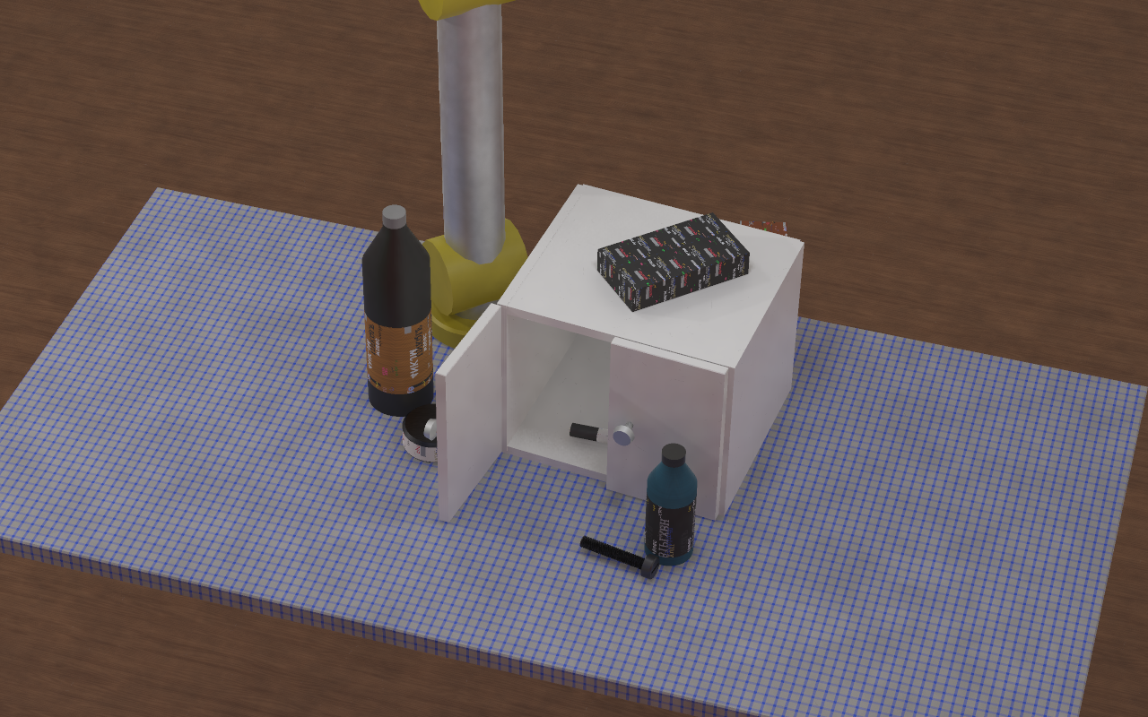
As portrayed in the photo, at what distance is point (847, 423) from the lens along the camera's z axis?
3545 millimetres

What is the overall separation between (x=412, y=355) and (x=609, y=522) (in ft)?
1.129

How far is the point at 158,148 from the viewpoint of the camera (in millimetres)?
5453

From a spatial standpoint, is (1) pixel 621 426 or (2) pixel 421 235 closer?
(1) pixel 621 426

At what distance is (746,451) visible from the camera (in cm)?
343.2

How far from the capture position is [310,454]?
3484 mm

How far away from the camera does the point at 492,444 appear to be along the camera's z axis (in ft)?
11.320

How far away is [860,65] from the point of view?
571.4 centimetres

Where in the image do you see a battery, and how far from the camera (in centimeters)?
(589, 433), 348.1 centimeters

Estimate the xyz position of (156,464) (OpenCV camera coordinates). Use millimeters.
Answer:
(-545, 139, 3465)

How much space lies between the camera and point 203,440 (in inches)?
137.85

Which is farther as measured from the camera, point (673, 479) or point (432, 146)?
point (432, 146)

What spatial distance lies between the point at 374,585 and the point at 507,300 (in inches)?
15.47

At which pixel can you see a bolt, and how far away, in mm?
(623, 557), 3321 mm

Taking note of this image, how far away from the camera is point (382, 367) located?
11.454 ft

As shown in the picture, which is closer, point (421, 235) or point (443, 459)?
point (443, 459)

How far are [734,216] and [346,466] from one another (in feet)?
6.519

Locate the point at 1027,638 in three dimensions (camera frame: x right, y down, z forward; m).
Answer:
(0.555, 0.343, 3.252)

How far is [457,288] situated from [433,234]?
66.52 inches
